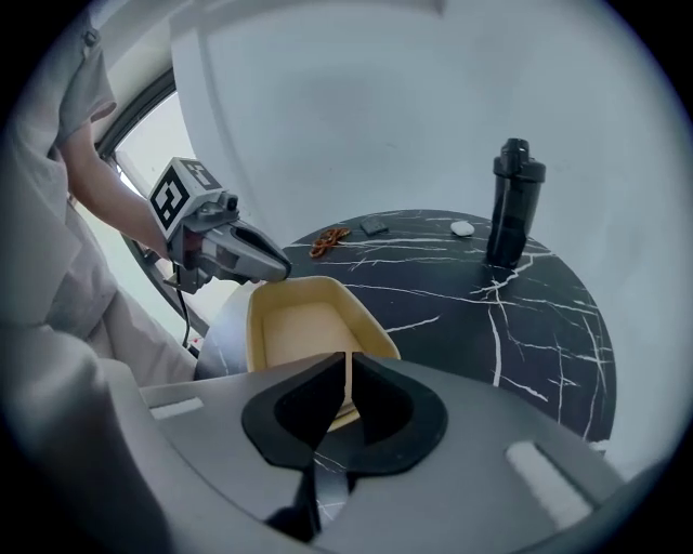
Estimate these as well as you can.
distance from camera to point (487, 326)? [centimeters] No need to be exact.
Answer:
17 cm.
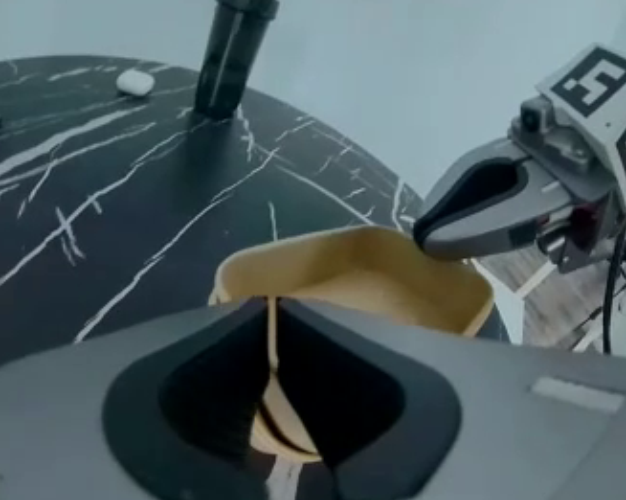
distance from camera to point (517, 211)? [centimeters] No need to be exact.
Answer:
18 cm.
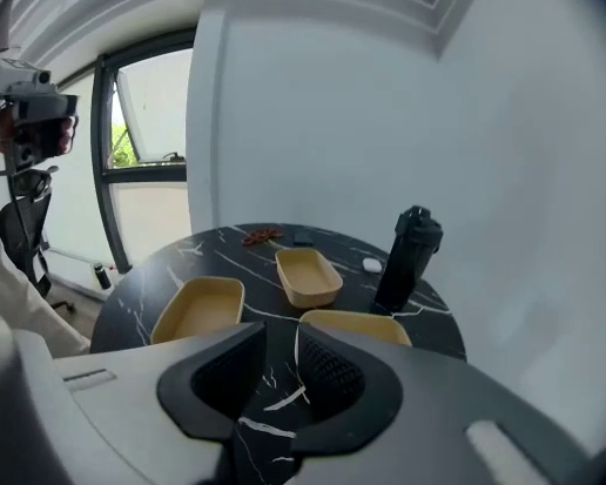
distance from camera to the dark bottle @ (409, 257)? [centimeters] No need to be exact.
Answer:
31 cm.
